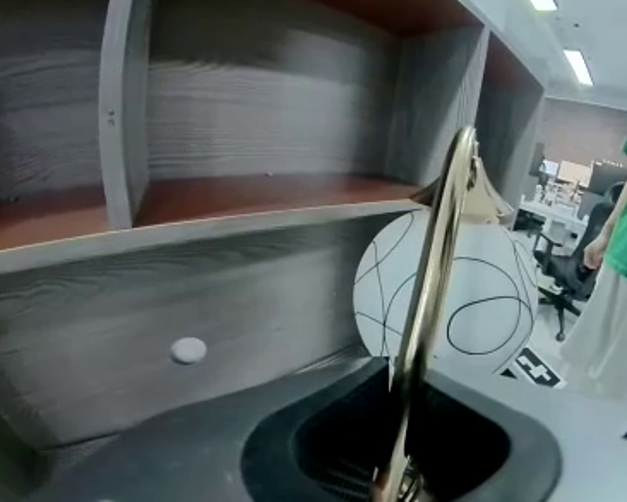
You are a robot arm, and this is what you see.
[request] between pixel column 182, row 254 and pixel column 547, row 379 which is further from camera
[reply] pixel column 547, row 379
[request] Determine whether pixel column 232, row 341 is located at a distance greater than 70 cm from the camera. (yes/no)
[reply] no
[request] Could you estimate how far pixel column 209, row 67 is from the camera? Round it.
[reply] ~22 cm
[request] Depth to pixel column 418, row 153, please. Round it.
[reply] ~29 cm
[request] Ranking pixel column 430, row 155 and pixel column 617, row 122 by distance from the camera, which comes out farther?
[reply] pixel column 617, row 122
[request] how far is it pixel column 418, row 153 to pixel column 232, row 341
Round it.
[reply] ~36 cm
